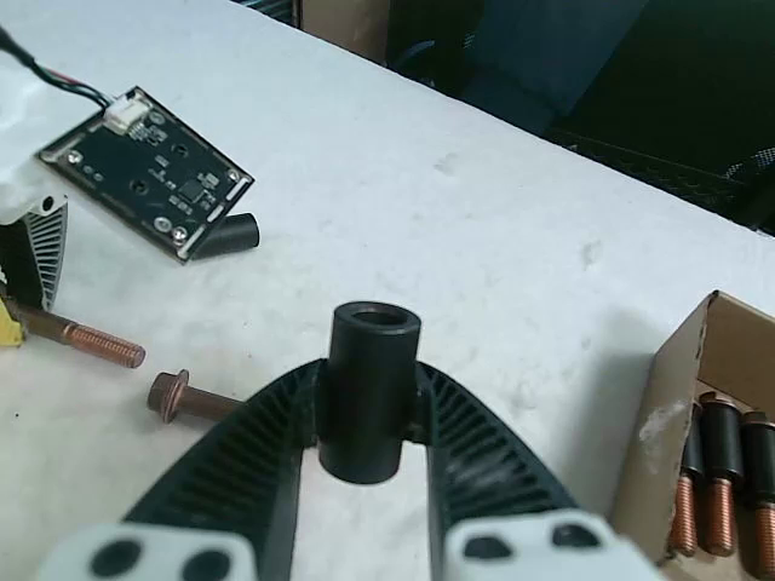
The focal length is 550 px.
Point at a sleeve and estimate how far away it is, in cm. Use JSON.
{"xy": [368, 362], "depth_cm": 11.8}
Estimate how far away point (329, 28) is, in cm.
94.8
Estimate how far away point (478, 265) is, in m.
0.31
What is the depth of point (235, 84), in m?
0.39
